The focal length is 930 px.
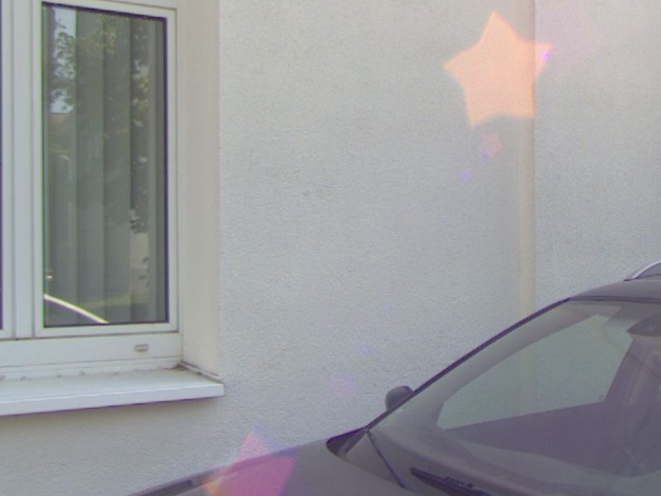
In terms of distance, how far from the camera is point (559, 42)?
12.6 feet

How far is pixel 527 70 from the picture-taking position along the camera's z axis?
3.79 meters

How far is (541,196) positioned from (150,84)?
161 centimetres

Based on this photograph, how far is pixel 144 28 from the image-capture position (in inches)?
151

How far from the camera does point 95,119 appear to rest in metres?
4.07

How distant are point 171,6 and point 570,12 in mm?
1654

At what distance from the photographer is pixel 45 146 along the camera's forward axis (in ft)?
12.9

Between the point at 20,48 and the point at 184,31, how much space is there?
22.3 inches

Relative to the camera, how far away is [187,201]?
339 cm

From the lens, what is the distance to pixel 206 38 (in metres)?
3.26

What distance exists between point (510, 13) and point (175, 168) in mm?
1519

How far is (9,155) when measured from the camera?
3.34 m

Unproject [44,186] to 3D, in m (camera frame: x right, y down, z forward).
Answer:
(-1.15, -0.24, 3.90)

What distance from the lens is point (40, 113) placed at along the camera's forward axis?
3.92m

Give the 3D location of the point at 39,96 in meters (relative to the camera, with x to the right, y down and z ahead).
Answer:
(-1.17, -0.59, 3.93)

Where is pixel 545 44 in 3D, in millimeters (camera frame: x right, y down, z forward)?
(899, -817, 3827)

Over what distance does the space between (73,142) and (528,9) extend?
1.96 meters

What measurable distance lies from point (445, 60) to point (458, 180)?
47 cm
